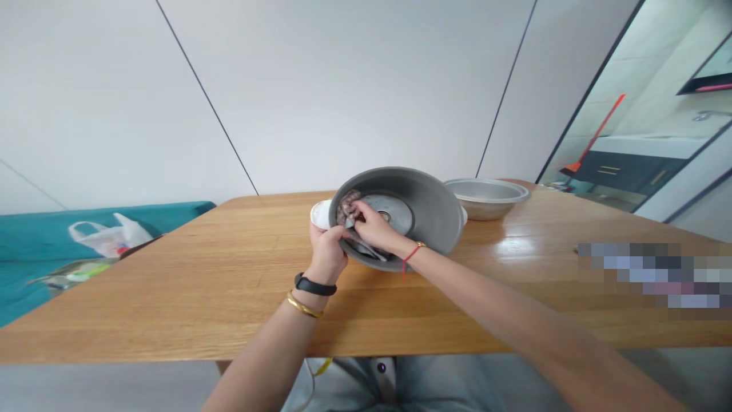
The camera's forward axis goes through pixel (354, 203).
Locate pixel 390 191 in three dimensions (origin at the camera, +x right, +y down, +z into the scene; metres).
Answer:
(0.086, -0.038, 0.427)

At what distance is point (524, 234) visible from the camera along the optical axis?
49.8cm

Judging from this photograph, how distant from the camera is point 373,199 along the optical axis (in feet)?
1.33

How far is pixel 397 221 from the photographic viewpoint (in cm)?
40.2

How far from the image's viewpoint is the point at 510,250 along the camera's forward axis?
43.0 cm

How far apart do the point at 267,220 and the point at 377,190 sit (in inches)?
21.56

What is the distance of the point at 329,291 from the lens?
0.26 m

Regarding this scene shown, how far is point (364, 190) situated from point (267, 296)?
359 millimetres

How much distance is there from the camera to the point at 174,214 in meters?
0.95

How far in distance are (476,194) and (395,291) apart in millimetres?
499

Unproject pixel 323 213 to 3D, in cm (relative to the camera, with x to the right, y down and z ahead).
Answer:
(-5.3, 2.2, 30.0)

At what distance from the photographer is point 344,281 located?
1.276 feet

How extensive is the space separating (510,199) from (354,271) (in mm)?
475

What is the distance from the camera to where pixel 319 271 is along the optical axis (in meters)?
0.25

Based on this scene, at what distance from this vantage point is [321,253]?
254 millimetres

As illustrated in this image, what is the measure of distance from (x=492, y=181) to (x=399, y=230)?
1.408 feet

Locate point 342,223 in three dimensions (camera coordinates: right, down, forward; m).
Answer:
(-0.021, 0.045, 0.306)

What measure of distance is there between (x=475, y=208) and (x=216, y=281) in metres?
0.72
